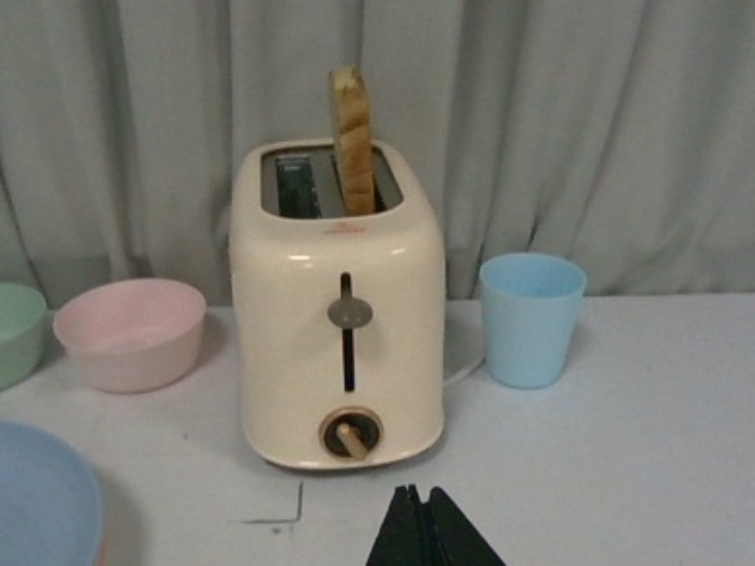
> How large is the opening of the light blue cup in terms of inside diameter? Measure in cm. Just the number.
7.5
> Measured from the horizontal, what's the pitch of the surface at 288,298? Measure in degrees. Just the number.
84
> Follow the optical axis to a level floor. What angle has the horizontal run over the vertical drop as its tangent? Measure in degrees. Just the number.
64
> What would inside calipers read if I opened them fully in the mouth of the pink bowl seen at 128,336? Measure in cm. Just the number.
10.9
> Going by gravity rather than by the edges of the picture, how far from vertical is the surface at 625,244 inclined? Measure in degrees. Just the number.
15
